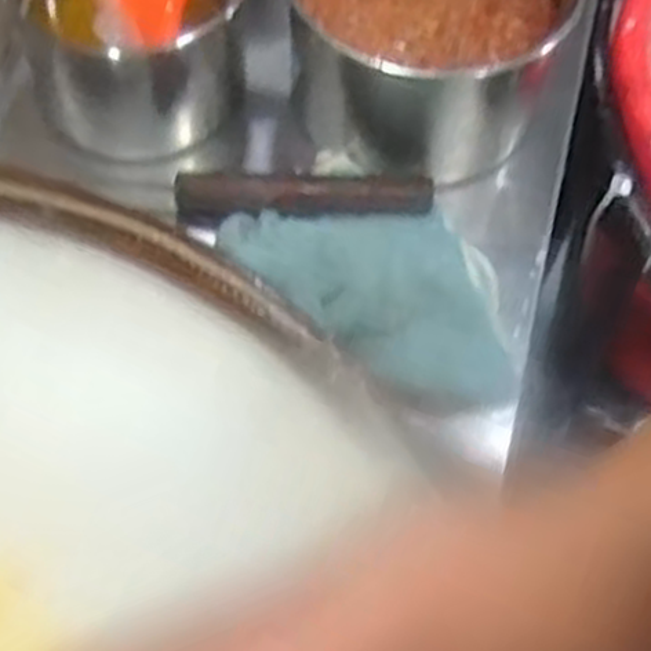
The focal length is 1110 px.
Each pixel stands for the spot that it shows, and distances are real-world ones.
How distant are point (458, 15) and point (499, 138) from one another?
0.262ft

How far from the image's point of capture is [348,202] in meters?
0.655

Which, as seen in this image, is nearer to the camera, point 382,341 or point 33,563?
point 33,563

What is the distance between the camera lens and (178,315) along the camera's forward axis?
57.1 centimetres

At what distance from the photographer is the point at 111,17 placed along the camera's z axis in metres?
0.695

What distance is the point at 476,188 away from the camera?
0.706m

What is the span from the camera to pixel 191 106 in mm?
709

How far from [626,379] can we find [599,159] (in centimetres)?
29.2

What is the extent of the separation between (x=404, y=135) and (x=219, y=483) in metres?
0.268

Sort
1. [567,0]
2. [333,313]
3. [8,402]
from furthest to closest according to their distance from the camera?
[567,0] > [333,313] > [8,402]

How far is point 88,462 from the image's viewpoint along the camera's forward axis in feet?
1.766

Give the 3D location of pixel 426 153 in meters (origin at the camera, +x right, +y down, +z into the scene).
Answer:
(0.062, -0.105, 0.691)

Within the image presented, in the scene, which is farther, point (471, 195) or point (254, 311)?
point (471, 195)

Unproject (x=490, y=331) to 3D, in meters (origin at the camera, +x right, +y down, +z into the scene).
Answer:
(0.092, 0.004, 0.634)

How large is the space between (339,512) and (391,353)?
13.0 centimetres

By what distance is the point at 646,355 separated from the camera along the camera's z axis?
1.028m

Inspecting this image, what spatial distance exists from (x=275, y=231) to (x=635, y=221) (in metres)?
0.305

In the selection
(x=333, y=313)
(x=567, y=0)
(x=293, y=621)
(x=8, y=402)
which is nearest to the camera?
(x=293, y=621)

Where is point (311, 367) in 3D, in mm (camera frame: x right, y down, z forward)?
(-7, 21, 555)

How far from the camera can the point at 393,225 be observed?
0.652m

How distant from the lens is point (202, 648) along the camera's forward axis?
0.490m

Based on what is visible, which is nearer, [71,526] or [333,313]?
[71,526]

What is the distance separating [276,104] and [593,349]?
1.465ft
